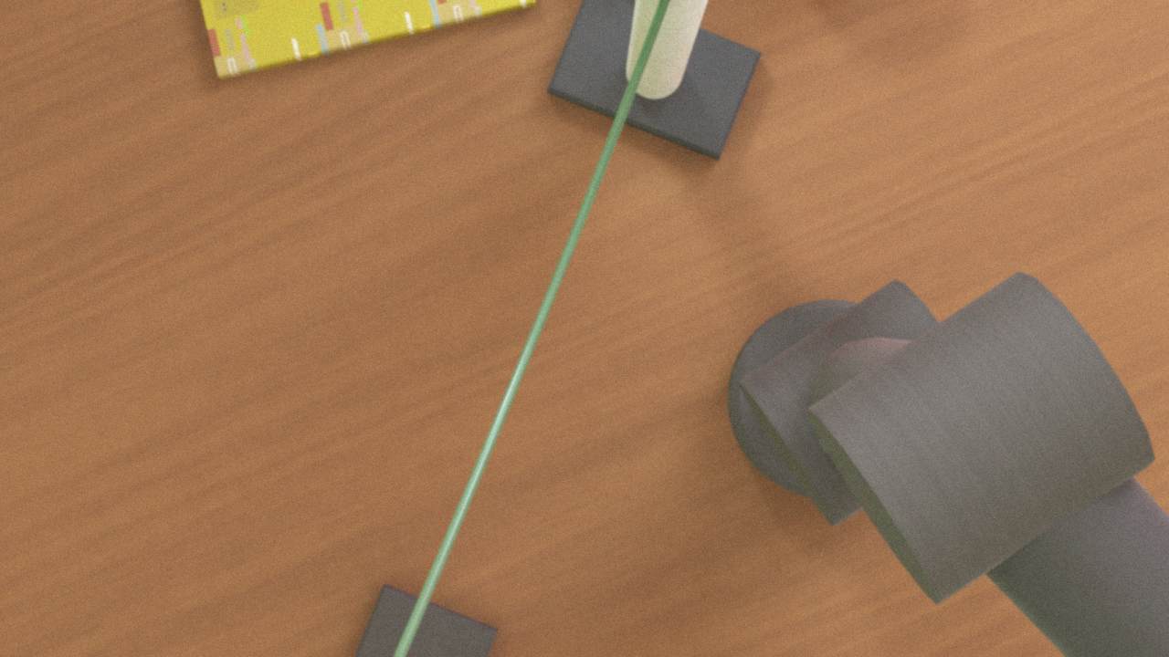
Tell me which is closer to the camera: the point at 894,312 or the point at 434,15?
the point at 894,312

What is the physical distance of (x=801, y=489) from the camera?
1059 millimetres

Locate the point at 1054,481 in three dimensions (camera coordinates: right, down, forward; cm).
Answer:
(15.0, 4.9, 66.5)

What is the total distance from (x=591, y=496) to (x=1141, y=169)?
0.337m

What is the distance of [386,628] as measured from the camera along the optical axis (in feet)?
3.531

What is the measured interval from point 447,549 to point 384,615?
0.997 feet

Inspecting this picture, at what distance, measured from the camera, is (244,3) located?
1088mm

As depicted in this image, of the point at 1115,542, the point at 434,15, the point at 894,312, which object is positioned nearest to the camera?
the point at 1115,542

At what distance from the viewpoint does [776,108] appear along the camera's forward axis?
43.21 inches

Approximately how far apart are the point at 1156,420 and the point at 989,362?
462 mm

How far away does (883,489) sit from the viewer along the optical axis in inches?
25.94

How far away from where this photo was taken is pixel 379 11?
42.84 inches

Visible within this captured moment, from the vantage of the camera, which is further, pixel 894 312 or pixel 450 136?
pixel 450 136

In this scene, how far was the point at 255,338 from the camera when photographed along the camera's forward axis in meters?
1.094

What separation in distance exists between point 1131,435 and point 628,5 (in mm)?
489

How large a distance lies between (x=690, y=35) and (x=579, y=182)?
0.682ft

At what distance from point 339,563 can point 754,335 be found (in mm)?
248

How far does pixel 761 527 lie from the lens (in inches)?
43.01

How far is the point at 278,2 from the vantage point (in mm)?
1088

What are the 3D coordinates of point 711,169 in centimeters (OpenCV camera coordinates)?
(6.7, -8.4, 109.7)

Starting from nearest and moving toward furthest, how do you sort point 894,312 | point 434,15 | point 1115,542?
point 1115,542, point 894,312, point 434,15

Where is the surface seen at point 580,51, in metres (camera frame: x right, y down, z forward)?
(-0.002, -0.144, 1.083)
